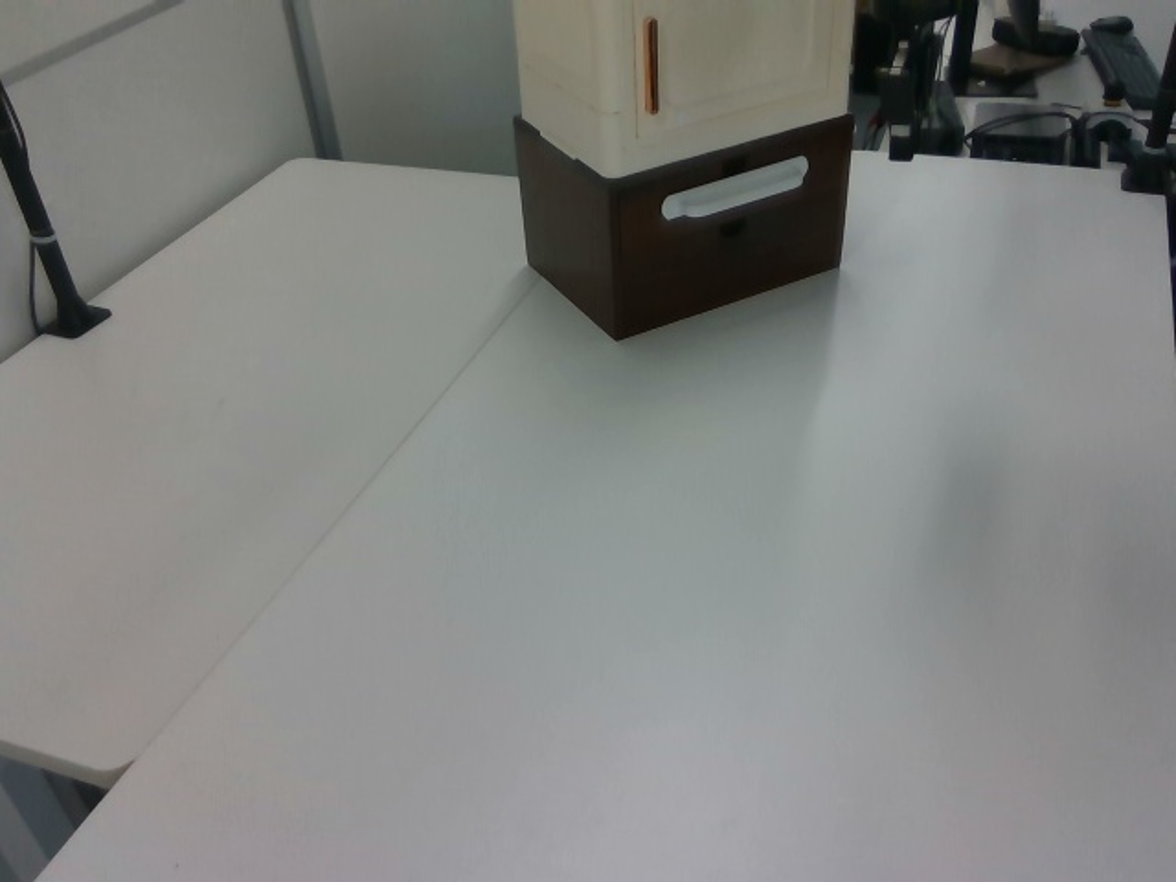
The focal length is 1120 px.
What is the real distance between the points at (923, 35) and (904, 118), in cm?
7.3
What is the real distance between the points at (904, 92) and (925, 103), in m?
0.072
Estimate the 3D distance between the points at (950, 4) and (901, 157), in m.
0.141
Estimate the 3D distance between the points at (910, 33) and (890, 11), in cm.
2.6
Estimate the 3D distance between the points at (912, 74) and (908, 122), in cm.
6.8
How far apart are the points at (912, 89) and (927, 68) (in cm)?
3.8
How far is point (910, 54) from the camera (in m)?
0.960
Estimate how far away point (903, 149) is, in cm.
102.8
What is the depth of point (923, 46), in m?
0.970
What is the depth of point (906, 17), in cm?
95.2
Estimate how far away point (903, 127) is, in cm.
102.2
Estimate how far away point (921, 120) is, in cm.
103.8
